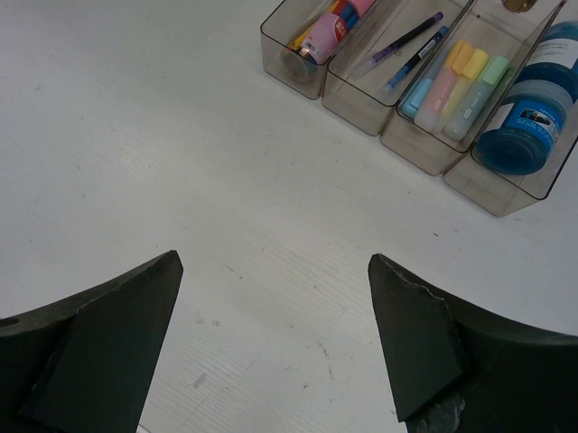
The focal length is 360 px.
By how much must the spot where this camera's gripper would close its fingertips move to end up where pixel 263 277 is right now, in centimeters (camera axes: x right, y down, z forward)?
(-1.9, 3.7, 19.4)

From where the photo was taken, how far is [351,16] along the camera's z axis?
0.39 meters

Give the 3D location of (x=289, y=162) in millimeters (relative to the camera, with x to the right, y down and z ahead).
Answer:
(0, -63, 376)

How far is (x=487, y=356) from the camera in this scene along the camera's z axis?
2.49 inches

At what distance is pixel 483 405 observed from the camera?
6.6 cm

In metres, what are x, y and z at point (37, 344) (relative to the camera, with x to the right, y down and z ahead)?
(-0.047, 0.023, 0.065)

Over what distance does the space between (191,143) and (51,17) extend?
0.800 ft

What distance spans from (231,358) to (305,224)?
146mm

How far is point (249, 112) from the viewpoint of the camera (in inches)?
15.41

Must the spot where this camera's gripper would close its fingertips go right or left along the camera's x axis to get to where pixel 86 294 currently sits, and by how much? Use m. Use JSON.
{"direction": "left", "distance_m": 0.049}

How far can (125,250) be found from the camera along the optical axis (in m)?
0.35

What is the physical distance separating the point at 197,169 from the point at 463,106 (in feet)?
0.97

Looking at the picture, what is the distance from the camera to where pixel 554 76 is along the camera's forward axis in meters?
0.34

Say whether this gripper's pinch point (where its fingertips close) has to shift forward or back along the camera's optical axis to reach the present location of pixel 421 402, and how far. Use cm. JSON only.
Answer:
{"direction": "back", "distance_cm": 5.6}

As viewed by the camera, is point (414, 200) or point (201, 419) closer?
point (201, 419)

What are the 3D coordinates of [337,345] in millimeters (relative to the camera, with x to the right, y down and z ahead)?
(45, 116, 328)

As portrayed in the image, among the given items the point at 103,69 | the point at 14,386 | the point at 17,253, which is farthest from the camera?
the point at 103,69

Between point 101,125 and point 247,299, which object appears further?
point 101,125

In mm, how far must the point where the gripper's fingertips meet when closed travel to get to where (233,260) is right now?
205

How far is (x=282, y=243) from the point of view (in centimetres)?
35.3

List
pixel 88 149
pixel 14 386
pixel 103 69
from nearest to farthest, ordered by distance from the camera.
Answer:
pixel 14 386
pixel 88 149
pixel 103 69

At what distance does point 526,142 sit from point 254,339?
31.0cm

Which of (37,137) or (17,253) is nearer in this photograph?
(17,253)

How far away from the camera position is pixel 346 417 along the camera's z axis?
12.32 inches

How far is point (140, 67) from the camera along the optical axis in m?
0.40

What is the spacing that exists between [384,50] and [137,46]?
0.947ft

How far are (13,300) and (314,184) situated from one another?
31.3 cm
